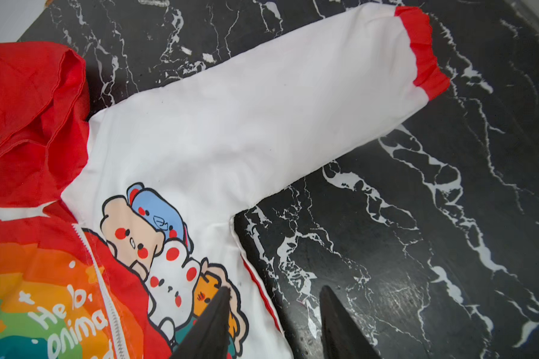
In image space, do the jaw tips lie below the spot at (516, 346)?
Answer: No.
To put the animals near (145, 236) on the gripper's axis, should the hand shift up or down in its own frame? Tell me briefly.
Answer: Move down.
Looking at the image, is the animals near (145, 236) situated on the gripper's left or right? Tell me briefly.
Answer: Measured against the claw, the animals near (145, 236) lies left.
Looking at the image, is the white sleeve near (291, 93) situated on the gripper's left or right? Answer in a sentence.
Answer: Measured against the claw, the white sleeve near (291, 93) lies right.
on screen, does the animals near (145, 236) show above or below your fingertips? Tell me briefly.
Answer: In the photo, the animals near (145, 236) is above the fingertips.
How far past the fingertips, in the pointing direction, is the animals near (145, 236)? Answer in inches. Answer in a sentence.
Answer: Only counting the approach direction, the animals near (145, 236) is forward of the fingertip plane by 4.1 inches.
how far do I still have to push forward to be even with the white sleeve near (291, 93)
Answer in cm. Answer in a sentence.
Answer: Counting only the direction the gripper points, the white sleeve near (291, 93) is ahead of the jaw tips by 15.3 centimetres.
